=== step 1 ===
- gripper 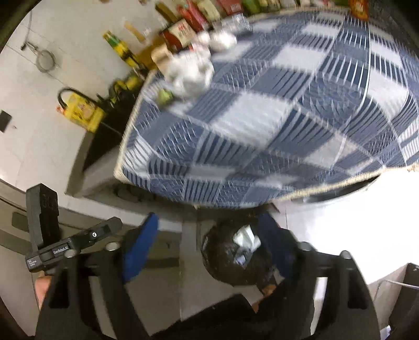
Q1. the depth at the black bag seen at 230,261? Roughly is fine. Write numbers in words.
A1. Fifty-one centimetres

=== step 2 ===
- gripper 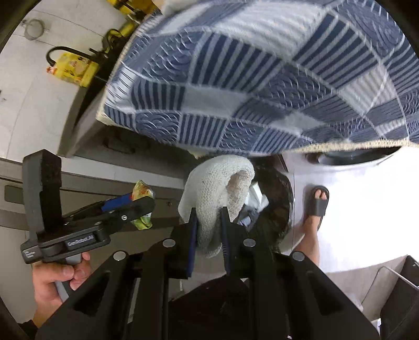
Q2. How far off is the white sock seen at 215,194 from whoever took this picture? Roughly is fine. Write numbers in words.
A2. Thirteen centimetres

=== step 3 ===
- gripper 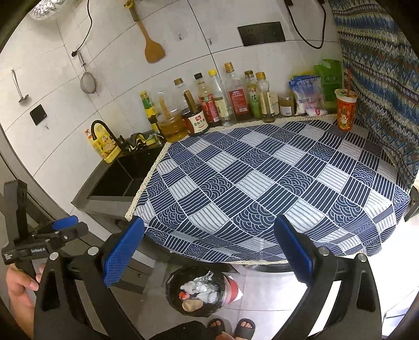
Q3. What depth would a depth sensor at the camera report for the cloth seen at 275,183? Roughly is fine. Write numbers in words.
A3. Thirty-seven centimetres

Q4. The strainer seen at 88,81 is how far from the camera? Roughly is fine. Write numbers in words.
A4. Sixty-one centimetres

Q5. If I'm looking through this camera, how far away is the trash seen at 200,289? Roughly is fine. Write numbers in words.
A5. Fifty-six centimetres

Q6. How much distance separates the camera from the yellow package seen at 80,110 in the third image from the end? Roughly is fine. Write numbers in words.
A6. Fifty-seven centimetres

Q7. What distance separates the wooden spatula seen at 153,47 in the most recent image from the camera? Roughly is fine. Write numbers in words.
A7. Fifty-one centimetres

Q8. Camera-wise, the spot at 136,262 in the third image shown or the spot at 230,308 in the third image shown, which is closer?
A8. The spot at 230,308 in the third image shown

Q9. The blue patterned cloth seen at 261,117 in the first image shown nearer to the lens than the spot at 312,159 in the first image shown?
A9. Yep

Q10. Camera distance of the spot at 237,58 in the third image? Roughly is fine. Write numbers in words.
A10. Fifty-one centimetres

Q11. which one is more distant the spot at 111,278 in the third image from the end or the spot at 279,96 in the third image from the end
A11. The spot at 279,96 in the third image from the end

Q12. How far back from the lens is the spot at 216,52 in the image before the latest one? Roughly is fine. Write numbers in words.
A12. Eleven centimetres

